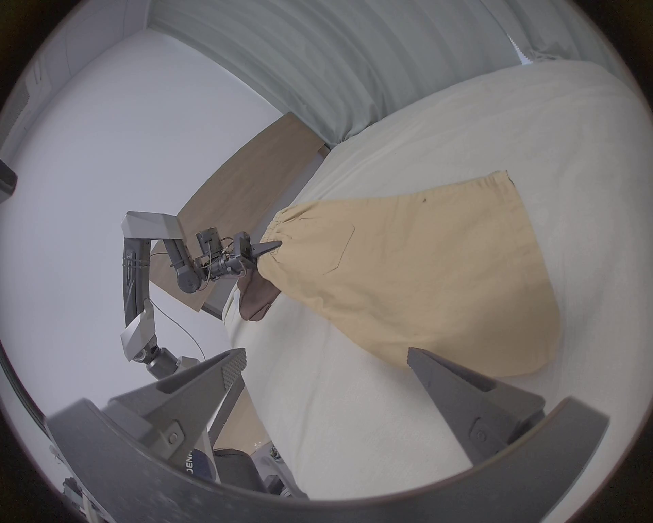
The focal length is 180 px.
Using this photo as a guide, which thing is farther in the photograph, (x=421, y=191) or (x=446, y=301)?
(x=421, y=191)

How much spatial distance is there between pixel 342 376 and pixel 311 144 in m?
1.47

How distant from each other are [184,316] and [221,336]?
242mm

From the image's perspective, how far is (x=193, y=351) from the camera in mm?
803

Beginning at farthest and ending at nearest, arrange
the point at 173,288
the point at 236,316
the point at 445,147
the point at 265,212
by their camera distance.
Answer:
the point at 265,212 > the point at 173,288 > the point at 236,316 > the point at 445,147

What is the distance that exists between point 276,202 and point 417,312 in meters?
1.09

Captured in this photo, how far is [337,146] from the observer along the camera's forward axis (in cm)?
123.1

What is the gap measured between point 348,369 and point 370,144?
856mm

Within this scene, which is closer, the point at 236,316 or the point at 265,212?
the point at 236,316

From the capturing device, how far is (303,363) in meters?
0.27

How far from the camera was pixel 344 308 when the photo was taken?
0.24 metres

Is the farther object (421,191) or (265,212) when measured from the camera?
(265,212)

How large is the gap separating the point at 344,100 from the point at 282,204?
83.4cm

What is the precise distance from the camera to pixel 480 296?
14.3cm

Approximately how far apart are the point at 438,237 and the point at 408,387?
183 mm

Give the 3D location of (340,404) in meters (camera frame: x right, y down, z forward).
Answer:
(0.019, 0.176, 0.182)

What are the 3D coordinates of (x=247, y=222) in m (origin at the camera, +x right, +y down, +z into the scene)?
(-0.458, -0.232, 0.971)

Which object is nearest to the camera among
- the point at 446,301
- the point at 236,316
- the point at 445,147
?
the point at 446,301

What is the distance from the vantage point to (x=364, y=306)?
22.9 cm

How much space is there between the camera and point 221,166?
35.02 inches

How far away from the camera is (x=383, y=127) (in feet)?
2.52

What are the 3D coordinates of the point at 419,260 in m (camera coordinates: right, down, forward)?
(0.123, -0.003, 0.215)

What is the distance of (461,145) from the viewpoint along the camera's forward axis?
10.80 inches
